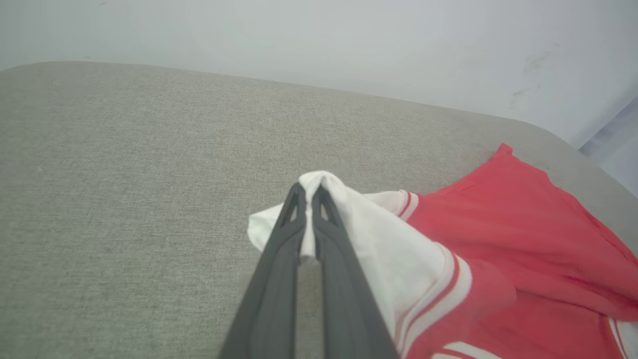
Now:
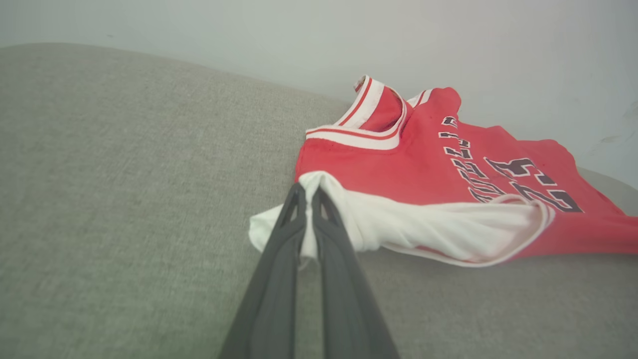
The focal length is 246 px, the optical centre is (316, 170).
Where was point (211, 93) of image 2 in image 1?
[161, 79]
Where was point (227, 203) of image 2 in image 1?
[167, 129]
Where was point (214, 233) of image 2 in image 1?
[159, 141]
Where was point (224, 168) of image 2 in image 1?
[167, 114]
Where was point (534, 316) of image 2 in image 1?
[365, 176]
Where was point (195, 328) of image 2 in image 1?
[146, 175]
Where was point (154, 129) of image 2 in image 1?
[121, 99]
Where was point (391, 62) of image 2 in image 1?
[312, 51]
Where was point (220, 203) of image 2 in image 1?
[163, 129]
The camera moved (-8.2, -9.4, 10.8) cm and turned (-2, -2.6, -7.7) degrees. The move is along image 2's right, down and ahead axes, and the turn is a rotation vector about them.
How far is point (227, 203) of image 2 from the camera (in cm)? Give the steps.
In image 1: (167, 129)
Lens distortion: small
With the camera's turn undone = (167, 129) rotated by (2, 2.6, 7.7) degrees = (188, 103)
Shift in y = 103 - 203 = -100 px
Pixels from centre = 103 - 170 = -67 px
Depth = (focal length * move down - pixels from centre * move ahead) / shift = (246 * (-9.4) - (-67) * 10.8) / (-100) = (-2312.4 - (-723.6)) / (-100) = -1588.8 / (-100) = 15.9 cm
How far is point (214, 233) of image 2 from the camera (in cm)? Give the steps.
In image 1: (159, 141)
Lens distortion: small
With the camera's turn undone = (159, 141) rotated by (2, 2.6, 7.7) degrees = (179, 114)
Shift in y = 114 - 233 = -119 px
Pixels from centre = 114 - 170 = -56 px
Depth = (focal length * move down - pixels from centre * move ahead) / shift = (246 * (-9.4) - (-56) * 10.8) / (-119) = (-2312.4 - (-604.8)) / (-119) = -1707.6 / (-119) = 14.3 cm
